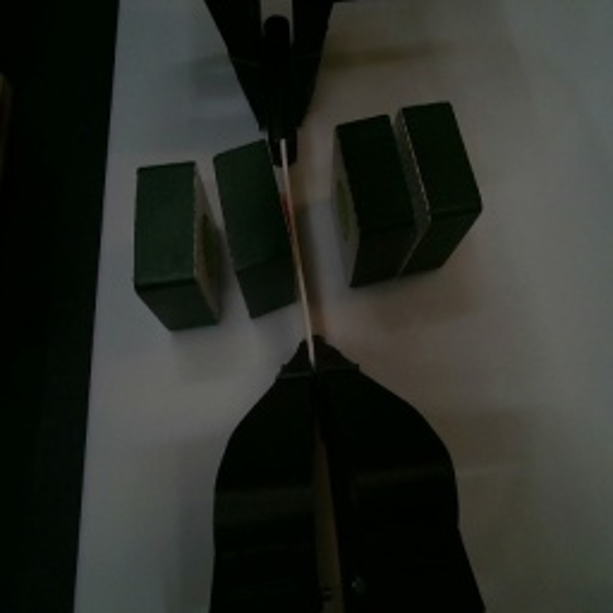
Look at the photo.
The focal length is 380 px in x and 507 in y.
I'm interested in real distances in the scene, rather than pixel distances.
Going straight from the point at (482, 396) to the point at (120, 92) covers 19.9 cm.
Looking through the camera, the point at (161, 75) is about 18.9 cm away.
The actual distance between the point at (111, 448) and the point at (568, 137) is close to 23.1 cm.
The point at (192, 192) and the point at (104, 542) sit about 10.2 cm from each other.
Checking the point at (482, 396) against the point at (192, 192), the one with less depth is the point at (192, 192).
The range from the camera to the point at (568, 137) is 18.0 cm.
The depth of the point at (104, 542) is 13.8 cm.
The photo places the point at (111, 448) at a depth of 14.6 cm.
